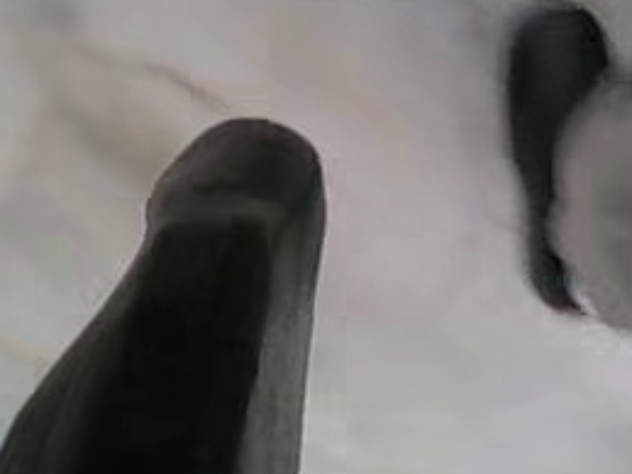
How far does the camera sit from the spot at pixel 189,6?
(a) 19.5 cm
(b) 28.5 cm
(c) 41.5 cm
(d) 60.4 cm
(d) 60.4 cm
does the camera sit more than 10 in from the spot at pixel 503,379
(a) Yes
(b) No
(a) Yes
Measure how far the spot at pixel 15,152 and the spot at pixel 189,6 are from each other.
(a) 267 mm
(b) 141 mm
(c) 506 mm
(b) 141 mm
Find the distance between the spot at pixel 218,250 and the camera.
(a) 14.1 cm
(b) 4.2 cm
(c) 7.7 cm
(c) 7.7 cm
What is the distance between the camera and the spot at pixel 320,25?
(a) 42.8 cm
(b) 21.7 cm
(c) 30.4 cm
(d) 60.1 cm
(d) 60.1 cm
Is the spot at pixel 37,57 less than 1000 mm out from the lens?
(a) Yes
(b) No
(a) Yes
